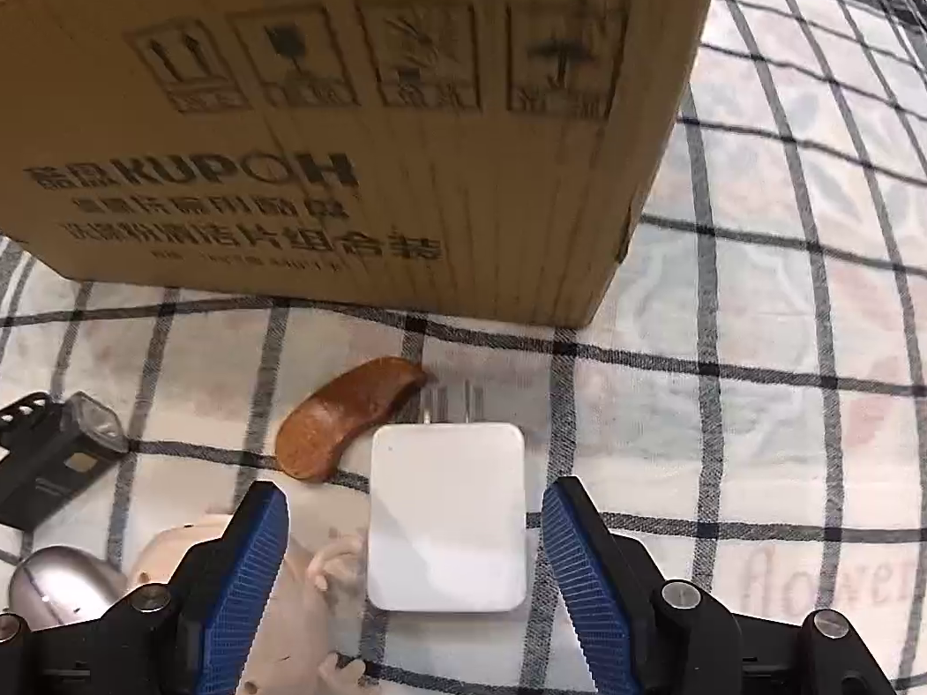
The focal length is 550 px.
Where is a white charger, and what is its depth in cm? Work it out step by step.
Location: (445, 485)
Edge pixels: (370, 498), (525, 498)
Size in pixels = 525 - 370 = 155 px
Physical size ~ 4.3 cm
Depth = focal length * physical size / size in pixels = 550 * 4.3 / 155 = 15.3 cm
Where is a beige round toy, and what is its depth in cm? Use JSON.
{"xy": [294, 656], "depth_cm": 12.7}
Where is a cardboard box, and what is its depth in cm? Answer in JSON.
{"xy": [362, 32], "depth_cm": 7.2}
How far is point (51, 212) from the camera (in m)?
0.148
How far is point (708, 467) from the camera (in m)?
0.159
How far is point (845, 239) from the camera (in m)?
0.177
